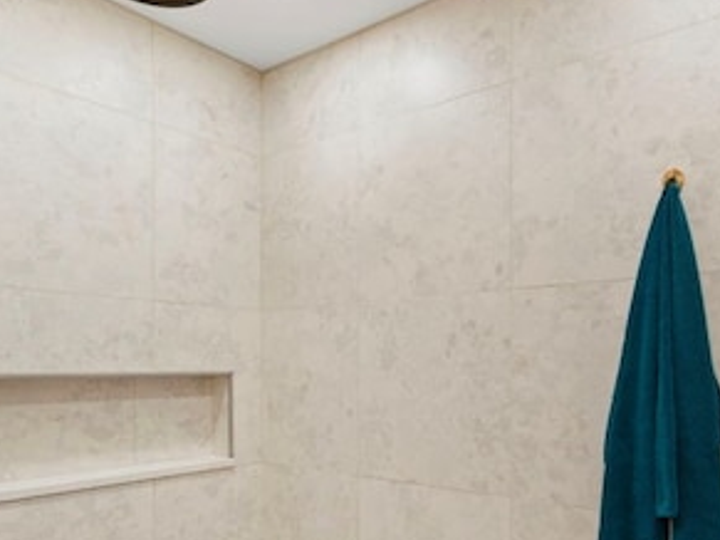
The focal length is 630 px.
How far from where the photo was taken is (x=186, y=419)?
7.62 ft

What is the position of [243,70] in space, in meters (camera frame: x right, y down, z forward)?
(-0.41, -0.71, 2.57)

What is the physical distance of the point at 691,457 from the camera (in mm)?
1276

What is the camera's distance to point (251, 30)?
91.2 inches

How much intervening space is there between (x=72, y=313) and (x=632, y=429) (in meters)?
1.60

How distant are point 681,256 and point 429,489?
0.99 meters

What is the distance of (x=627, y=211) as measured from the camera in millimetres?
1552

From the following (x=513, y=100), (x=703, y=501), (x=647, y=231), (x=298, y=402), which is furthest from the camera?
(x=298, y=402)

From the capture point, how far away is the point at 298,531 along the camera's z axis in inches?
87.0

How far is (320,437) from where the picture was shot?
2.19 meters

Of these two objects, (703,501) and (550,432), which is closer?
(703,501)

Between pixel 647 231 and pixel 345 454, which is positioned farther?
pixel 345 454

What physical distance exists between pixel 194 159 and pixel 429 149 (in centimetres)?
85

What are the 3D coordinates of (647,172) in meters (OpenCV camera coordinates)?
(0.71, -0.23, 1.53)

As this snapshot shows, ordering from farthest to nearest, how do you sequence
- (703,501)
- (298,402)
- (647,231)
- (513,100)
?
(298,402)
(513,100)
(647,231)
(703,501)

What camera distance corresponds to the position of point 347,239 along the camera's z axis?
220cm

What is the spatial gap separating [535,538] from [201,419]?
132cm

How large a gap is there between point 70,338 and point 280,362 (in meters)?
0.70

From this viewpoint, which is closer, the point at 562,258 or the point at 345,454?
the point at 562,258

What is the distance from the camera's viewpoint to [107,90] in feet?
7.12

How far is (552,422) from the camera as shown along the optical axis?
5.27 ft

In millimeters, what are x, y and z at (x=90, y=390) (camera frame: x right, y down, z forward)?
(-841, 399, 2094)

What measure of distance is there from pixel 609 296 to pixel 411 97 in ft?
3.01
